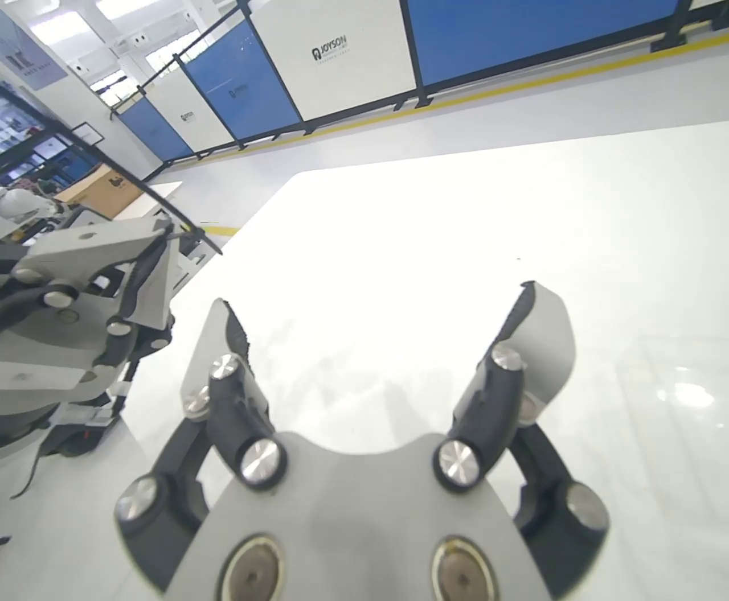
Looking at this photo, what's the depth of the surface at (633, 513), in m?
0.148 m

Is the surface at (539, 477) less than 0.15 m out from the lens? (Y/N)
Y

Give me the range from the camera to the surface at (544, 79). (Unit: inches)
66.7 in

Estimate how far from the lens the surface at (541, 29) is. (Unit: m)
1.658 m

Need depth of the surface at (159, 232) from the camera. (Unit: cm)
11.5 cm

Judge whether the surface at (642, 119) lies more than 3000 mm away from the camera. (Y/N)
N

